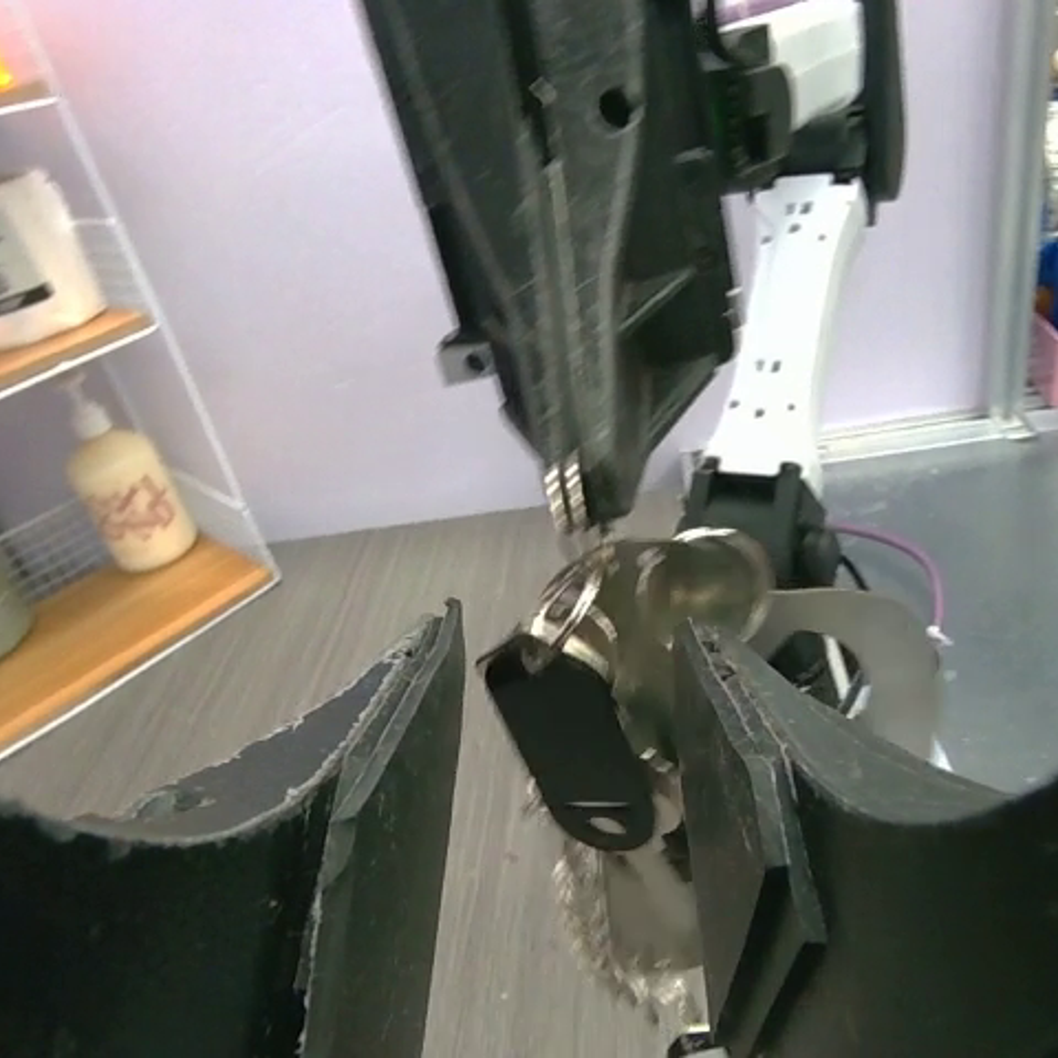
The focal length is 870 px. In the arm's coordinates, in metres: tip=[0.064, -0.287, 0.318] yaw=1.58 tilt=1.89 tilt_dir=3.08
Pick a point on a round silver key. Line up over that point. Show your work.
Round silver key: pixel (704, 583)
Where the gripper would land: (573, 639)
Error right in the image ≈ 0.024 m
Error up in the image ≈ 0.006 m
Image right, in the arm's axes = (cos(yaw), sin(yaw)) = (cos(1.58), sin(1.58)) = (-0.009, 1.000)
Image up, in the arm's axes = (-sin(yaw), cos(yaw)) = (-1.000, -0.009)
Move = error right × image right + error up × image up = 0.024 × (-0.009, 1.000) + 0.006 × (-1.000, -0.009) = (-0.006, 0.024) m
Target = tip + move = (0.064, -0.287) + (-0.006, 0.024) = (0.058, -0.263) m
Length of the move = √((-0.006)² + 0.024²) = 0.025 m
Already lined up (within 0.02 m)? 0.025 ≥ 0.02, so no
